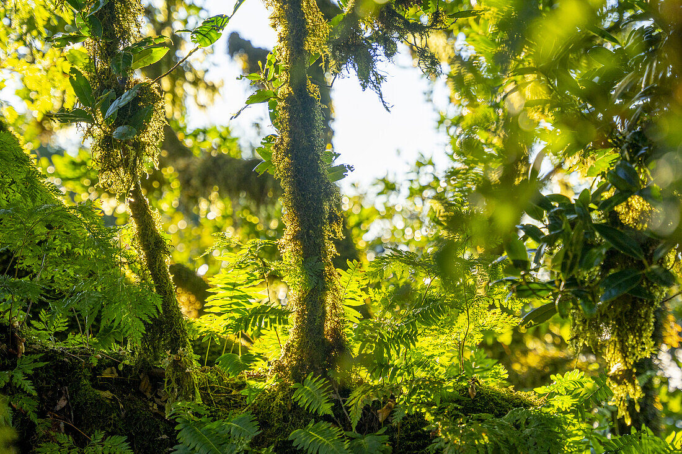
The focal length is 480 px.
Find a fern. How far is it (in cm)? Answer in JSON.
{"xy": [90, 448], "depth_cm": 159.3}
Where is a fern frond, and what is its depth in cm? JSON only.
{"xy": [320, 439], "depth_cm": 156.5}
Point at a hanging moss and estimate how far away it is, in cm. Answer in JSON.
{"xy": [625, 313], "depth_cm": 160.6}
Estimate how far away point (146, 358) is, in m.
1.991
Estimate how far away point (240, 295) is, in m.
2.252
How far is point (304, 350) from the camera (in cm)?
197.9
